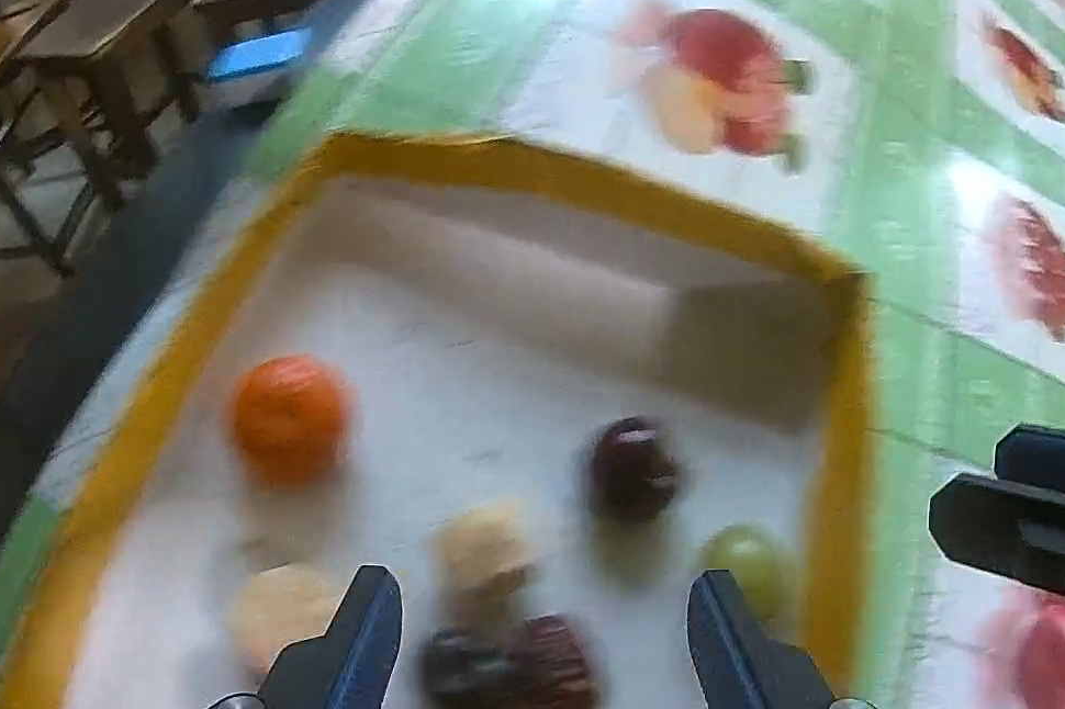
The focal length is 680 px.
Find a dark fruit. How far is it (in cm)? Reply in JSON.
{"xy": [632, 473], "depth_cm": 18.0}
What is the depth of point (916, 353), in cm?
23.4
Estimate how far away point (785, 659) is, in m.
0.090
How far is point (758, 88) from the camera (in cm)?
26.5
